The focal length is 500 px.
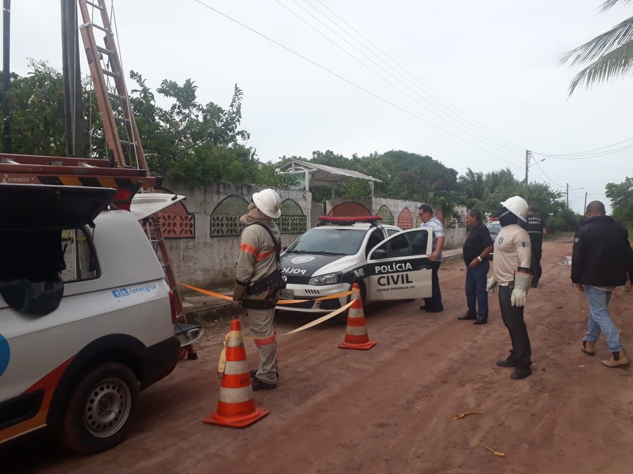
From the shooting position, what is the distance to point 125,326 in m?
3.82

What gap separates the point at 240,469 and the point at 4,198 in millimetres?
2331

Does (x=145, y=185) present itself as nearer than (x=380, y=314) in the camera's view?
Yes

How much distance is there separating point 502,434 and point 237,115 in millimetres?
9171

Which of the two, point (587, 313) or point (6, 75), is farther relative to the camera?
point (587, 313)

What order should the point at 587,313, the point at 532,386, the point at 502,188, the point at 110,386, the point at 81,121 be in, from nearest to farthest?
1. the point at 110,386
2. the point at 532,386
3. the point at 81,121
4. the point at 587,313
5. the point at 502,188

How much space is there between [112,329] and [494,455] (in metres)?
2.95

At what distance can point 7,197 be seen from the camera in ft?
9.73

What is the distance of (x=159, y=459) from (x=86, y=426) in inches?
22.5

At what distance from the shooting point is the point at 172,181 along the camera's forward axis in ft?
34.2

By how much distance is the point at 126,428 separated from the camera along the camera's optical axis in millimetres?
3881

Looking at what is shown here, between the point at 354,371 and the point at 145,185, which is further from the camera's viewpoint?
the point at 354,371

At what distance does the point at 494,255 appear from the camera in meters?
5.90

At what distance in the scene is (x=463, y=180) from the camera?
4066cm

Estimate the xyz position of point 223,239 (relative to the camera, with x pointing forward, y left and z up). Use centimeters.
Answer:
(1166, 216, -5)

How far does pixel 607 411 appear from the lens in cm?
441

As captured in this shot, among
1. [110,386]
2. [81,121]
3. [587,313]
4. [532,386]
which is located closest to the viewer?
[110,386]

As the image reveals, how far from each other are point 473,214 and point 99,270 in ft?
19.8

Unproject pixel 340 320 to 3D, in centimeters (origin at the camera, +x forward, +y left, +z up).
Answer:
(841, -40, -141)

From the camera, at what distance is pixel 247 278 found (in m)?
4.84

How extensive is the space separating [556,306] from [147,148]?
869 cm

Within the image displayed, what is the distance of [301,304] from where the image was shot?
7.92 meters

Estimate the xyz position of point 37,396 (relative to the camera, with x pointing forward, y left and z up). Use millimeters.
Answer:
(3209, 1791, -1027)
